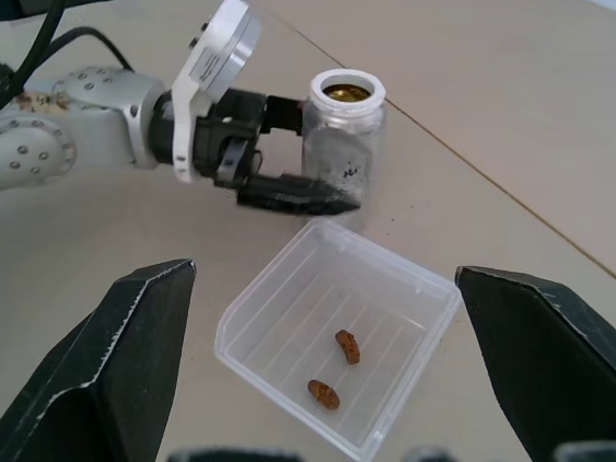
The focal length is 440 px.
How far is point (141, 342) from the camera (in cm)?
7.0
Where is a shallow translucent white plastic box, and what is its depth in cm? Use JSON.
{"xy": [333, 281], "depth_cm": 29.5}
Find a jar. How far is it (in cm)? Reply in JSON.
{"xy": [343, 112], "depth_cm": 25.5}
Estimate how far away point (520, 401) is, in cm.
7.9
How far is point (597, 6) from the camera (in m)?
0.570
